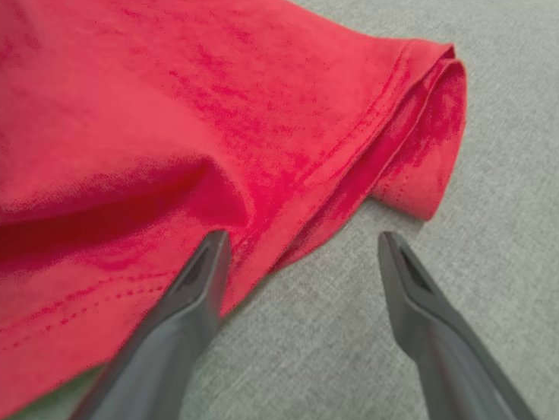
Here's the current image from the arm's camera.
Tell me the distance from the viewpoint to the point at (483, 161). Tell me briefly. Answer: The point at (483, 161) sits about 6.4 inches away.
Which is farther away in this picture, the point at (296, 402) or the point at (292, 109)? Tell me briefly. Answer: Farther: the point at (292, 109)
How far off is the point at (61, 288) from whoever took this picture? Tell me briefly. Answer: 3.8 inches, roughly.
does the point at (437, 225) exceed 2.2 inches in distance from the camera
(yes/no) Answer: yes
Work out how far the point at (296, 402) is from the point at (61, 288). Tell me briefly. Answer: I get 2.7 inches.
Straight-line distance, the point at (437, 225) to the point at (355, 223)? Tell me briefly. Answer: It's about 1.3 inches.
